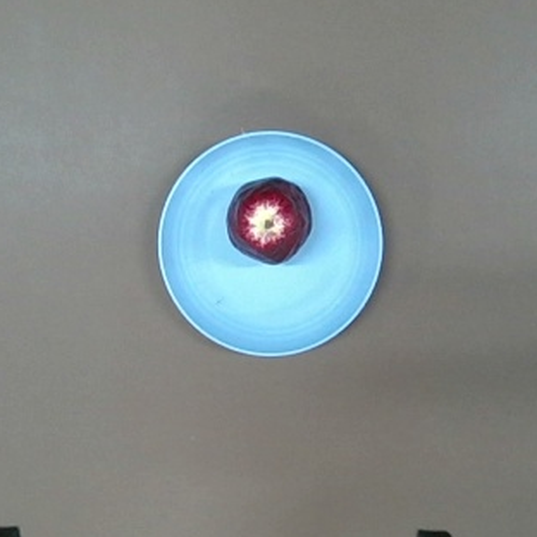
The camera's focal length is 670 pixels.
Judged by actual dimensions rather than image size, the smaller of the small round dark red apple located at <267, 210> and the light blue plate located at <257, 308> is the small round dark red apple.
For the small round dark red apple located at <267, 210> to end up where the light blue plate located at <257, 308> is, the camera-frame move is 0.9 centimetres to the left, 7.6 centimetres down and 9.5 centimetres forward.
